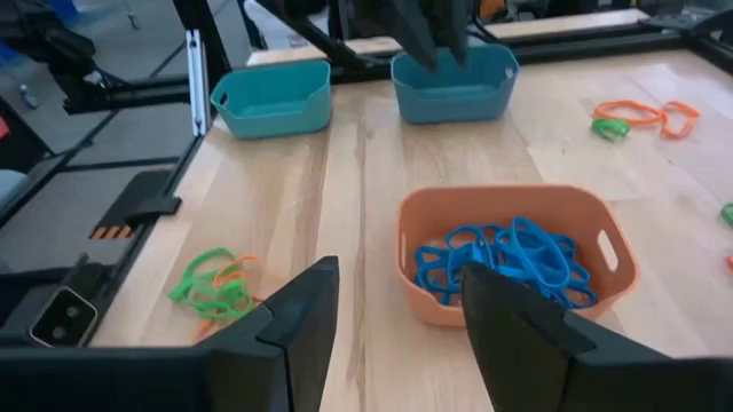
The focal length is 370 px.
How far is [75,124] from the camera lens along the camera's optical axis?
7.694ft

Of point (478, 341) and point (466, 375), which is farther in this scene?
point (466, 375)

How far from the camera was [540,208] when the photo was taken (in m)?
0.304

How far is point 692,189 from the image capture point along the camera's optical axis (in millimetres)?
353

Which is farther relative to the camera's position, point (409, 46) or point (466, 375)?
point (466, 375)

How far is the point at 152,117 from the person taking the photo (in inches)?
91.16

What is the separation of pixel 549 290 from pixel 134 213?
0.416m

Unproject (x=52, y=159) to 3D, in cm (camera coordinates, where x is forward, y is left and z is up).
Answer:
(204.3, 175.5, 27.2)

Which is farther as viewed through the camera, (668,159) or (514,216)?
(668,159)

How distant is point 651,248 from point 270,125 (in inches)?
16.82

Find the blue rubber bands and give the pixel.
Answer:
(511, 266)

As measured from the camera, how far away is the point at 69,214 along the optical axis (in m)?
1.708

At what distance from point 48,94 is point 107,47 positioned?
0.798 m

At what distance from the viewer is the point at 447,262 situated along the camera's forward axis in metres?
0.296

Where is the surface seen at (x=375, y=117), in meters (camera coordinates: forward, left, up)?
(0.514, -0.010, 0.126)

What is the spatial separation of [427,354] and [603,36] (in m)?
0.606

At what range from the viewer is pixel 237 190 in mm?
428

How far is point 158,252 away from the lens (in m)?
0.371
